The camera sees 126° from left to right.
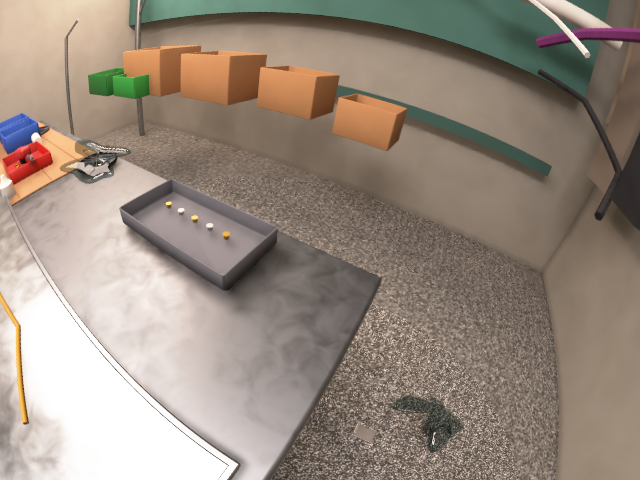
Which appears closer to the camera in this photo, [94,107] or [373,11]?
[373,11]

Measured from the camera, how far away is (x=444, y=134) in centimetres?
186.1

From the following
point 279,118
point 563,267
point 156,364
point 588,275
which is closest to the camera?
point 156,364

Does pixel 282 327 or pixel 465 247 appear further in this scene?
pixel 465 247

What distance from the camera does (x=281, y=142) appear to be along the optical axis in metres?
2.523

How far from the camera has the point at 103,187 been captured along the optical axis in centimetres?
72.3

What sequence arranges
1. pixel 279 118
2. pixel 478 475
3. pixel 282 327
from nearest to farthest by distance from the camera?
pixel 282 327, pixel 478 475, pixel 279 118

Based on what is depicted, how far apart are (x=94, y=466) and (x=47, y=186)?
3.059ft

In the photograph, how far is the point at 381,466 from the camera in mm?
849

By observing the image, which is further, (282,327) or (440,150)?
(440,150)

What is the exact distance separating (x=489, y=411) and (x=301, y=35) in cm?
272.8

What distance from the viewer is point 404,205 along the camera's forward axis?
7.562 feet

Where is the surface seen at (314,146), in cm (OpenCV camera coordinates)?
(-4.7, -79.6, 239.9)

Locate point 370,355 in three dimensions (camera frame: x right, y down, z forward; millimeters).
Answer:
(231, 528, 1249)

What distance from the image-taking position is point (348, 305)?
545 mm

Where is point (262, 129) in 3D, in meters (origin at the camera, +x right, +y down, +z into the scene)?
(-0.533, -1.024, 2.538)

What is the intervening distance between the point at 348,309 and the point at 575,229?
216.8cm

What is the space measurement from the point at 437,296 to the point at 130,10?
428.5 centimetres

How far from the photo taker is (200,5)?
6.170ft

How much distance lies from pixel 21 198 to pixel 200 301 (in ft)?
2.678

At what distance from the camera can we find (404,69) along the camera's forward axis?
1.741 m

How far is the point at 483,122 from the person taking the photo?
5.510 ft

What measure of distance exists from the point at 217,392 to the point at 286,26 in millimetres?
2475
